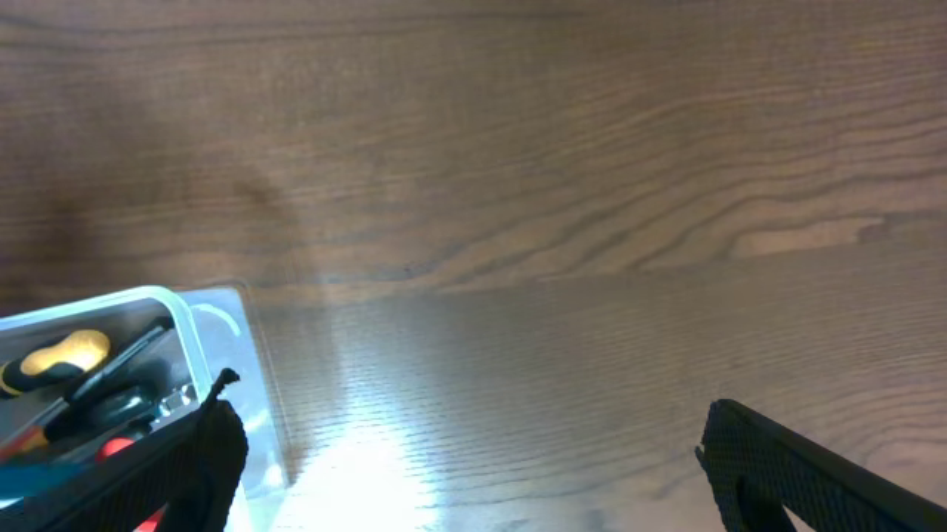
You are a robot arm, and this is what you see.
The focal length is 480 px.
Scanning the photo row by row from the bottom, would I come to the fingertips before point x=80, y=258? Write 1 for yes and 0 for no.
1
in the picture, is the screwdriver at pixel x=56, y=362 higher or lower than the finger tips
higher
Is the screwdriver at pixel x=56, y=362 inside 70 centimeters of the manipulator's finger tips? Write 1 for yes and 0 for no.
1
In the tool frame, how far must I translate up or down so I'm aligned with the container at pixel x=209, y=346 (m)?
0.13 meters down
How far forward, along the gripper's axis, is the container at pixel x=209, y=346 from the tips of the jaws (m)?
0.22 meters
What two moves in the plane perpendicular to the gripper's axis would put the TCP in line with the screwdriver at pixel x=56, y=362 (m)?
0.27 meters to the left and 0.12 meters down
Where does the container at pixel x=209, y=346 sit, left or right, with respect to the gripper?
left
